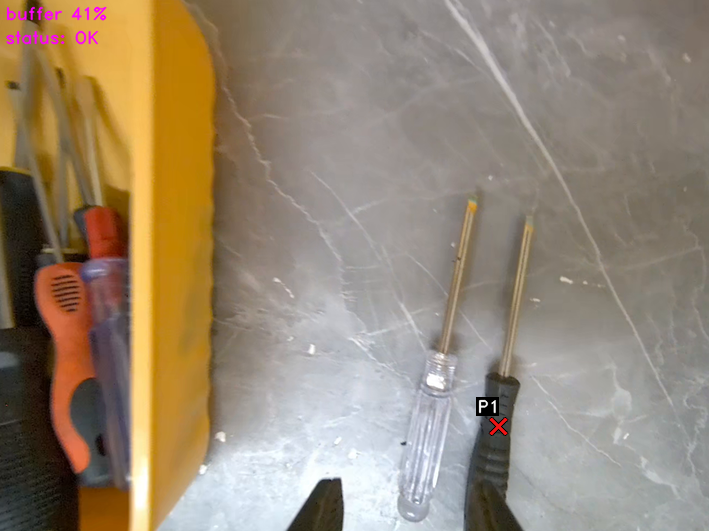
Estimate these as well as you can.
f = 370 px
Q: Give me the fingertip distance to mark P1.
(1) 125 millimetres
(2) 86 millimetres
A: (2) 86 millimetres
